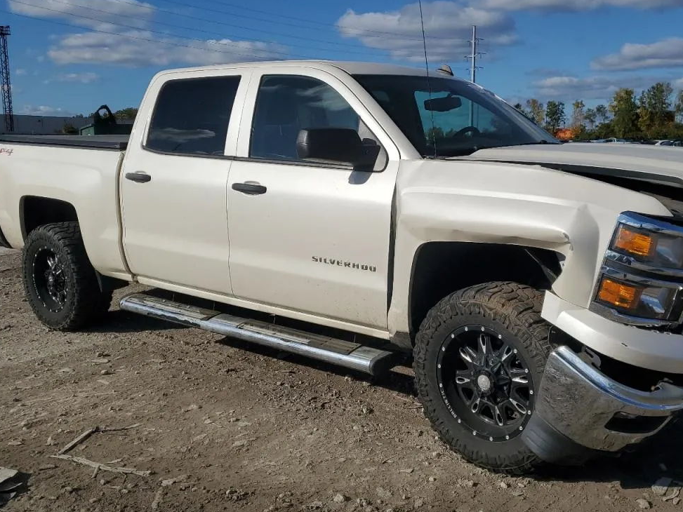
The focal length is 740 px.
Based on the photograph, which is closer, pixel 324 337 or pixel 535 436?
pixel 535 436

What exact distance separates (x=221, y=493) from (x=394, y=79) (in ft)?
8.44

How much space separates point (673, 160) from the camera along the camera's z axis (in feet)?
11.0

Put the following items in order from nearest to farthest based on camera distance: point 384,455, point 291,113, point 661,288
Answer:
point 661,288, point 384,455, point 291,113

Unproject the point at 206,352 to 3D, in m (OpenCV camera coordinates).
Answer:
(-1.00, 0.71, 5.54)

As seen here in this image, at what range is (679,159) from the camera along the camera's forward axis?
342 cm

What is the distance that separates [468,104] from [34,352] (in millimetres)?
3614

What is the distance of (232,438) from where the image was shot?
4016 millimetres

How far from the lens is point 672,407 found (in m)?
2.95

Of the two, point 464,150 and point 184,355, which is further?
point 184,355

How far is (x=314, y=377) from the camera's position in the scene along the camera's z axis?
4933mm

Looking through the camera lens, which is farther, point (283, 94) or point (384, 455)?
point (283, 94)

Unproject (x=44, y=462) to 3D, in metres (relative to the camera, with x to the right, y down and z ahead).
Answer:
(-1.46, 1.02, 3.76)

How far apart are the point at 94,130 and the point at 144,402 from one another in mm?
6018

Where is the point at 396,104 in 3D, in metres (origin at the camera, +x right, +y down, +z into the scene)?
(0.32, -0.87, 4.25)

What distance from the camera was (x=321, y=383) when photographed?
4.83 meters

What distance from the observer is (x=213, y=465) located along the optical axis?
3.69 metres

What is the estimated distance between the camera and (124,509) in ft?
10.8

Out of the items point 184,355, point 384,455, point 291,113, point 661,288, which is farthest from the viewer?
point 184,355

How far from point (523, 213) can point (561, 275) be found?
339 millimetres

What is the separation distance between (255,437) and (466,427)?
3.81ft

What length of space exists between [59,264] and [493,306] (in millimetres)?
3947

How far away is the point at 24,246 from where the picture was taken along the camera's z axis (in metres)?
6.25
